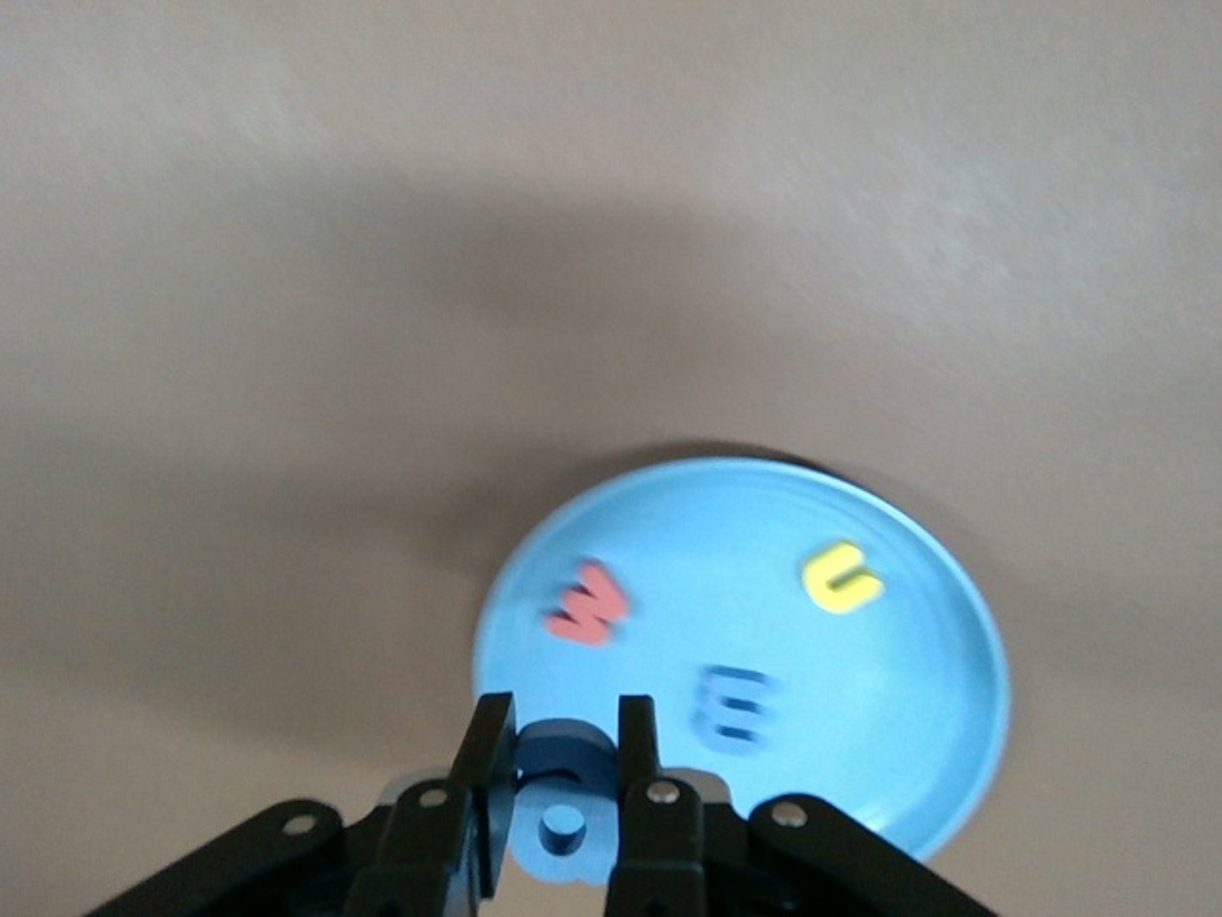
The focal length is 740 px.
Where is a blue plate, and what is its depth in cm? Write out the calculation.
Pixel: (812, 644)
Opposite edges: (527, 537), (1005, 734)
Span in the image = √((1005 − 527)² + (734 − 537)²) = 517 px
Actual span ≈ 18.7 cm
Depth = focal length × actual span ÷ span in the image = 740 × 18.7 ÷ 517 = 26.8 cm
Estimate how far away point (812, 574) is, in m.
0.273
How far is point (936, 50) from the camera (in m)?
0.229
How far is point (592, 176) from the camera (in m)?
0.255
